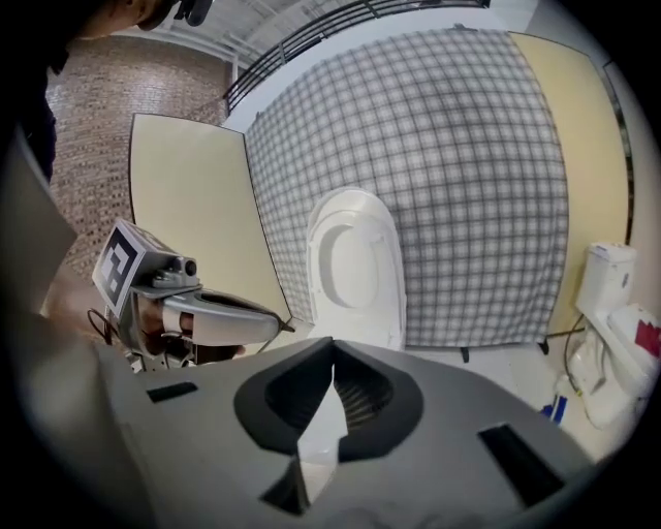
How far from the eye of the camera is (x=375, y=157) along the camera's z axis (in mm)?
594

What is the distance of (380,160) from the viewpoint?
0.590m

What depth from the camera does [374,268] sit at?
0.546 m

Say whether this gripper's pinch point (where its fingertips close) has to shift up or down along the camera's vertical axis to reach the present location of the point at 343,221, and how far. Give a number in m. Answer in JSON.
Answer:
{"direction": "up", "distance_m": 0.196}

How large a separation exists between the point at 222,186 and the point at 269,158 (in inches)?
15.08

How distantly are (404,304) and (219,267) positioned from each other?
1079mm

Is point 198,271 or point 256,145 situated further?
point 256,145

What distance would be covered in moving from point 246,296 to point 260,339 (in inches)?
44.67

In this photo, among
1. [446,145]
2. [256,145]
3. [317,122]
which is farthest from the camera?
[256,145]

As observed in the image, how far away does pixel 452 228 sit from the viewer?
0.554m

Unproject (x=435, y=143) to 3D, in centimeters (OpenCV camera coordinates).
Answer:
(41.7, -48.3, 46.7)

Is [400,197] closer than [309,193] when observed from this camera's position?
Yes

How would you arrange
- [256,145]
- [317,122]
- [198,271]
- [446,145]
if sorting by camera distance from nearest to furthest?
[446,145], [317,122], [198,271], [256,145]

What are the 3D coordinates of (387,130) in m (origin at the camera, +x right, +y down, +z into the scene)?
(0.240, -0.565, 0.527)

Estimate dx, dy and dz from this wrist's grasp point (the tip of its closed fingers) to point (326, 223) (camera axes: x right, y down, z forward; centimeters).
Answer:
(-1.0, -19.8, 45.5)

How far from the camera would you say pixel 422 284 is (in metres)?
0.696

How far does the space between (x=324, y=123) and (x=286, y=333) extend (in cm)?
152.5

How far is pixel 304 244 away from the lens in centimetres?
99.4

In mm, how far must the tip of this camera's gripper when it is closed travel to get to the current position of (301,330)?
1332

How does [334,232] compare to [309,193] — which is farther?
[309,193]

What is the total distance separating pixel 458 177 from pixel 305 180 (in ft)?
2.463

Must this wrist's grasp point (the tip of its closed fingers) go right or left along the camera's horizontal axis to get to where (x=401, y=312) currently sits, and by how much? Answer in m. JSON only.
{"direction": "right", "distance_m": 0.245}

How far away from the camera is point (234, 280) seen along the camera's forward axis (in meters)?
1.001

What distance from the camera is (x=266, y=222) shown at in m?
1.169

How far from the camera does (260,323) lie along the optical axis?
0.114 m

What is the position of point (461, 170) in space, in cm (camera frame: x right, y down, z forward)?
(51.5, -36.7, 46.1)

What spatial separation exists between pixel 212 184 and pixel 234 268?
23.78 inches
